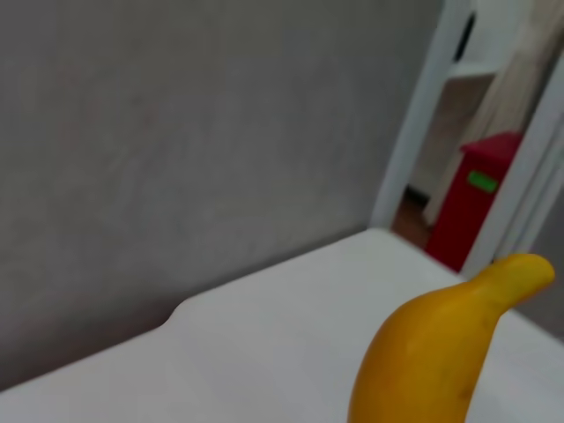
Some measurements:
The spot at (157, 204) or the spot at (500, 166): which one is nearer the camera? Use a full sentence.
For the spot at (157, 204) versus the spot at (500, 166), closer to the camera is the spot at (157, 204).
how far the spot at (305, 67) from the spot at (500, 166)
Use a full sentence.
The vector from the spot at (305, 67) to the spot at (500, 166) has a length of 1504 mm.
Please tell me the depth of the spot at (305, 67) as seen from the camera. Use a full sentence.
From where the picture was taken, the spot at (305, 67) is about 598 mm away.
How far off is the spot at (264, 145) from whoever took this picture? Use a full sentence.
In camera coordinates, the spot at (264, 145) has a depth of 613 mm.
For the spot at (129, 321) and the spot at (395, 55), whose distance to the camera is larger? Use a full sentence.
Of the two, the spot at (129, 321) and the spot at (395, 55), the farther is the spot at (395, 55).
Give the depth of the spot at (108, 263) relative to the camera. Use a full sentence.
In camera coordinates, the spot at (108, 263) has a depth of 537 mm.
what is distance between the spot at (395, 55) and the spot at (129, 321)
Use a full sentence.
The spot at (395, 55) and the spot at (129, 321) are 470 mm apart.
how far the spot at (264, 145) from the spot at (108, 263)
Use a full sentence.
distance from the spot at (264, 145) to the spot at (108, 263) is roughly 213 mm
